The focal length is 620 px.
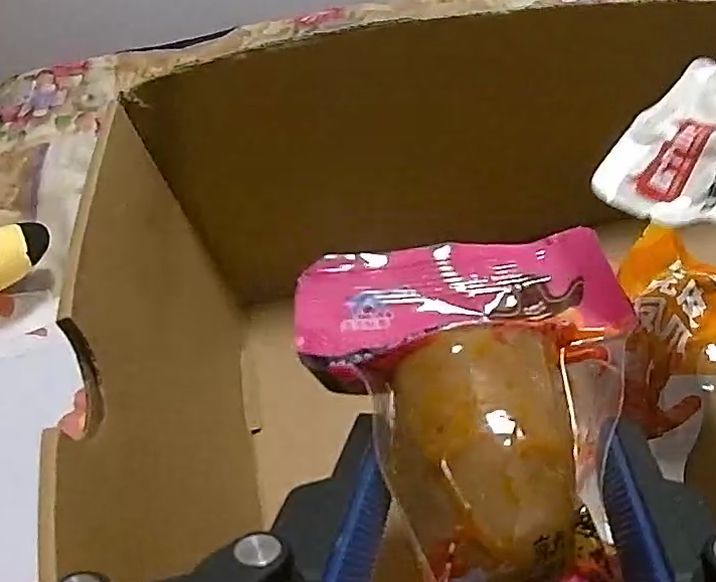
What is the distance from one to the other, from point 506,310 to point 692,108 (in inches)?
4.21

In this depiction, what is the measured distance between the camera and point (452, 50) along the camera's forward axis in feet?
0.72

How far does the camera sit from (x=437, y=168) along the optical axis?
25.9 centimetres

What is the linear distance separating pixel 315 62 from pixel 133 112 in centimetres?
7.1

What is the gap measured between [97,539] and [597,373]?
4.48 inches

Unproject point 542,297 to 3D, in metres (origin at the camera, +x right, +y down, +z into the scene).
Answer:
(0.041, 0.001, 0.133)

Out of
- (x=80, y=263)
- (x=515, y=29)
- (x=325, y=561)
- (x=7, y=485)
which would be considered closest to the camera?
(x=325, y=561)

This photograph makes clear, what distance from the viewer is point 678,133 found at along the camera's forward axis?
0.559ft

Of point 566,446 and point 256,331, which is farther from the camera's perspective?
point 256,331

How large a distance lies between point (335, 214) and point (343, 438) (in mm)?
95

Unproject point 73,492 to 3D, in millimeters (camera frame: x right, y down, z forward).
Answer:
(-64, 43, 119)

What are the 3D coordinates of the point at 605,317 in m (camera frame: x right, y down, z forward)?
(0.054, 0.006, 0.127)

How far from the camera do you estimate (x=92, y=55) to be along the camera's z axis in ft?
5.93

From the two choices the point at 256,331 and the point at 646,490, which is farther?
the point at 256,331

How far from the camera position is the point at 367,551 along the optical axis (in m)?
0.09

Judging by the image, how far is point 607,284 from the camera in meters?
0.13

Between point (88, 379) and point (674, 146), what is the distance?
0.18 metres

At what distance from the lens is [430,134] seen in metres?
0.24

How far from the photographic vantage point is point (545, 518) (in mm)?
93

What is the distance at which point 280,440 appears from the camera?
0.25 metres

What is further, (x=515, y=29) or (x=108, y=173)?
(x=515, y=29)

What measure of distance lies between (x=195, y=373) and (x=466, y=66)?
152 mm

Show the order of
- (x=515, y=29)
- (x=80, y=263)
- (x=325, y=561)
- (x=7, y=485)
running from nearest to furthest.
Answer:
(x=325, y=561)
(x=80, y=263)
(x=515, y=29)
(x=7, y=485)
